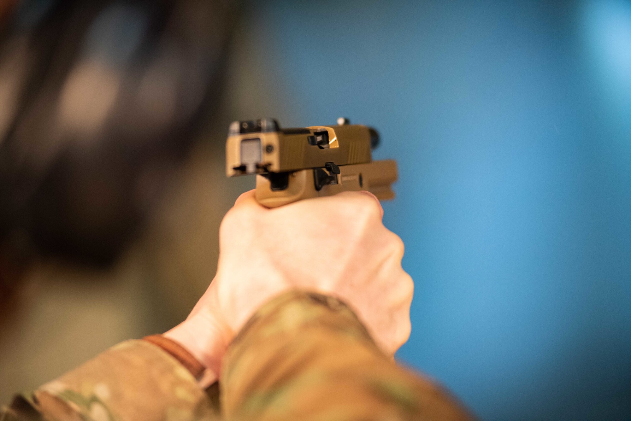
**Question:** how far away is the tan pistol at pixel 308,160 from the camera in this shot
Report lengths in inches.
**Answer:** 12.4 inches

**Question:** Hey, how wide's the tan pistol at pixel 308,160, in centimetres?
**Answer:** 3.8 centimetres

